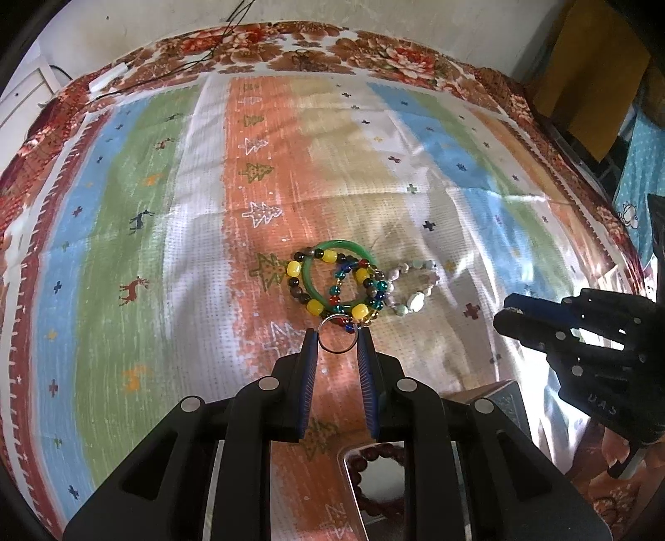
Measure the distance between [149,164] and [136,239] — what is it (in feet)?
0.451

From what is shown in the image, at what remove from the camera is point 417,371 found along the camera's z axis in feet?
0.685

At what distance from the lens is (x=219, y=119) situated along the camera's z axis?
32.3cm

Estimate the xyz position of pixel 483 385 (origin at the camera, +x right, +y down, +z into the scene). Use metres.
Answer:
(0.146, 0.109, 0.206)

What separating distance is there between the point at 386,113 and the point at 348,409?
48.5cm

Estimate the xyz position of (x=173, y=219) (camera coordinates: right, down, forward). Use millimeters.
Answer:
(-176, -60, 229)

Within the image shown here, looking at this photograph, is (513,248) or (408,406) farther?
(513,248)

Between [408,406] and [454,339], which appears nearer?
[408,406]

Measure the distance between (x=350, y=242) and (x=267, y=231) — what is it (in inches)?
3.32

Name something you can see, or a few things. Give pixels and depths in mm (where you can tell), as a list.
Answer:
- green bangle (307, 277)
- striped cloth (199, 209): 244 mm
- pale shell bracelet (415, 302)
- yellow-and-dark beaded bracelet (316, 307)
- thin metal ring (337, 335)
- tin tray (351, 478): 152 mm

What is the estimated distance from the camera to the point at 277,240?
0.247 meters

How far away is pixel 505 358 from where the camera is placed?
22.0cm

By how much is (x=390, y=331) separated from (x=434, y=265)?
9.3 cm

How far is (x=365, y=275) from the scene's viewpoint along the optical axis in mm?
238

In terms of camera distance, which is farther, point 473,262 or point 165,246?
point 473,262

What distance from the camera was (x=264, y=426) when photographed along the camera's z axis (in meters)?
0.062

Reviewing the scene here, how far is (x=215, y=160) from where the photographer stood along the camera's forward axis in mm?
282

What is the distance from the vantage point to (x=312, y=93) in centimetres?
40.8
